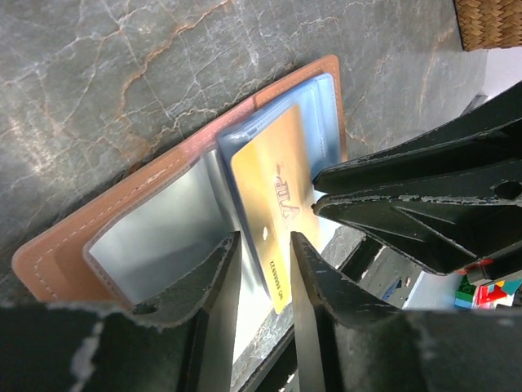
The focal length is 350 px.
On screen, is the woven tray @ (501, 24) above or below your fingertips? above
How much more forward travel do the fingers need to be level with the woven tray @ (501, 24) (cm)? 28.5 centimeters
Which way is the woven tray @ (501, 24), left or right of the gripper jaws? right
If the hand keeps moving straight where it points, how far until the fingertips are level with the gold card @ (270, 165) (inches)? 0.9 inches
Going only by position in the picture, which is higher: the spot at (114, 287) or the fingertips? the fingertips
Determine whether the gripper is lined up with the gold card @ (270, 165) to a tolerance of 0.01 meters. nope
